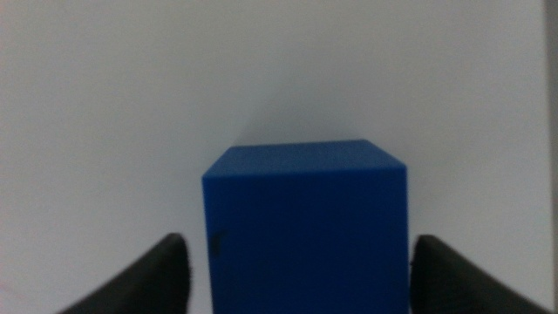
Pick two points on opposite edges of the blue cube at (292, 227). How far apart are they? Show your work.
True size ≈ 5.7 cm
Endpoints: (205, 229), (407, 226)
Size in pixels = √((407 - 205)² + (229 - 226)²) = 202 px
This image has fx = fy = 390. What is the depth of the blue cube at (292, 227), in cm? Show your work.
Depth = focal length × true size / size in pixels = 390 × 5.7 / 202 = 11.0 cm
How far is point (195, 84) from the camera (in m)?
0.161
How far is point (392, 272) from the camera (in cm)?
11.1
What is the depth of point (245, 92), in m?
0.159
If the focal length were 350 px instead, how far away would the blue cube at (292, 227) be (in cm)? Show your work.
Depth = focal length × true size / size in pixels = 350 × 5.7 / 202 = 9.9 cm
